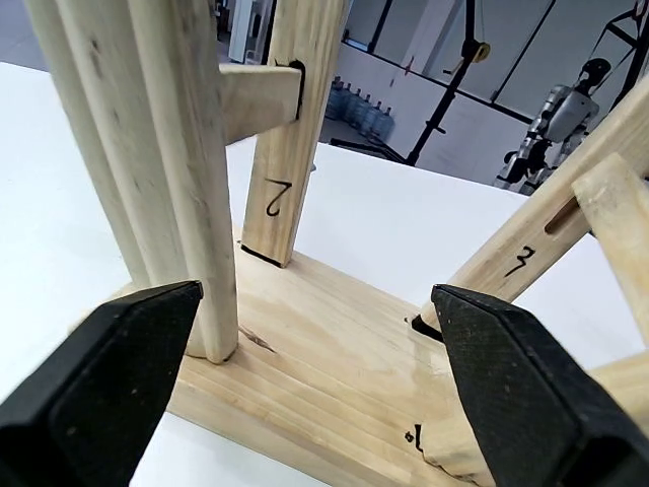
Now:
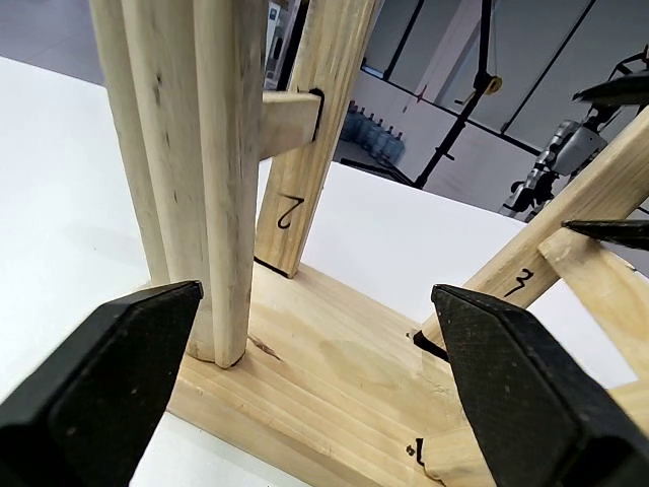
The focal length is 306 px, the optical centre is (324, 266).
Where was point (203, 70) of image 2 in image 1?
moved
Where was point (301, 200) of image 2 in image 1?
moved
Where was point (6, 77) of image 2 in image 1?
out of view
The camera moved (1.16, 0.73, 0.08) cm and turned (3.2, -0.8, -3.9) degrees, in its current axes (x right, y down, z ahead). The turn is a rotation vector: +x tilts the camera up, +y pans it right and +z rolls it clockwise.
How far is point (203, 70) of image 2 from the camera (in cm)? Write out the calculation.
Same point in image 1: it moved, so can't triangulate
Depth ≈ 7.6 cm
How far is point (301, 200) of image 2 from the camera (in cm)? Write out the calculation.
Same point in image 1: it moved, so can't triangulate
Depth ≈ 21.3 cm
